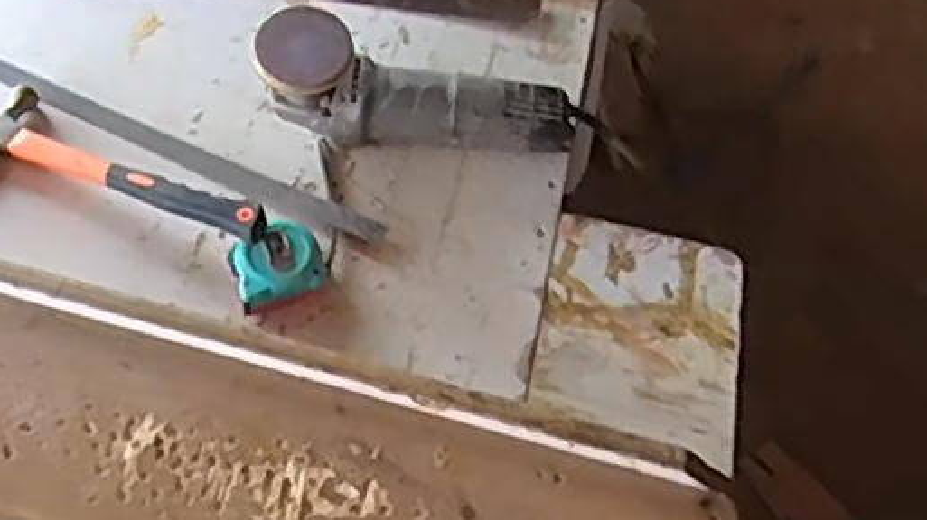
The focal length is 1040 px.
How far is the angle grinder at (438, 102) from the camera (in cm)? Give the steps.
Endpoints: (254, 37), (642, 165)
Actual span ≈ 32.9 cm
Span in the image = √((642 − 254)² + (165 − 37)²) = 409 px
Distance = focal length × actual span / span in the image = 1040 × 32.9 / 409 = 83.7 cm
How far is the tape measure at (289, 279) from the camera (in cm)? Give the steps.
Endpoints: (233, 277), (319, 245)
Actual span ≈ 6.9 cm
Span in the image = √((319 − 233)² + (277 − 245)²) = 92 px
Distance = focal length × actual span / span in the image = 1040 × 6.9 / 92 = 78.0 cm
